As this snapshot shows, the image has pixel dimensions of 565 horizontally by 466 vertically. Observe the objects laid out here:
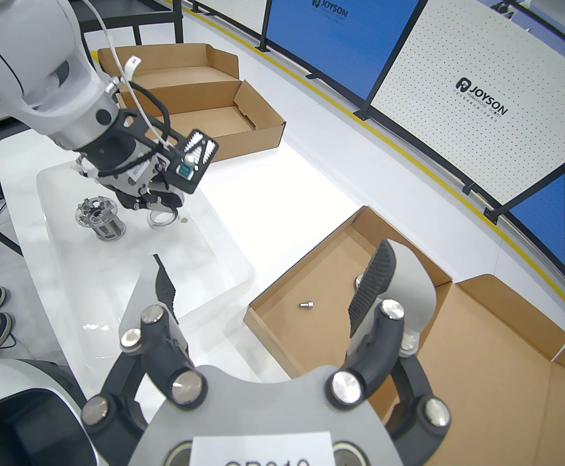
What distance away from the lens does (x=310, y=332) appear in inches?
12.61

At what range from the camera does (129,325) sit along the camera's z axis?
0.080 meters

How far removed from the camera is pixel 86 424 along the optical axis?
0.055 m

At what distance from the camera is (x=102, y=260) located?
12.71 inches

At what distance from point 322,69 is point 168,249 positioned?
1.876 m

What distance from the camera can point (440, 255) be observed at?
111.5 cm

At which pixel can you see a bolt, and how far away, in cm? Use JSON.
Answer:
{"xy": [306, 305], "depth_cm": 33.6}

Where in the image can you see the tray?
(229, 268)

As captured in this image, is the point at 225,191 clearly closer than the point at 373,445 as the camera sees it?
No

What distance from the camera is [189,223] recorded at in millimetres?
388

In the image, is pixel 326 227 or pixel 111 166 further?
pixel 326 227

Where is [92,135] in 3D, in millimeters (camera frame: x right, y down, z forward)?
(-186, -92, 207)

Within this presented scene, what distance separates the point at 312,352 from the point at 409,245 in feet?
0.831

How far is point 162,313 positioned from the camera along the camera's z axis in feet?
0.258

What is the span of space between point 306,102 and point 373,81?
52.6 centimetres

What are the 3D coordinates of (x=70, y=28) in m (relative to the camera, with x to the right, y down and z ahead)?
(-0.185, -0.179, 0.168)

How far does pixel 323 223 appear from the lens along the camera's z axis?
45.3 centimetres

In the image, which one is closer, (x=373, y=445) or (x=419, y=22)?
(x=373, y=445)

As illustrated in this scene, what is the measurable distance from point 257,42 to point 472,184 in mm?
2132
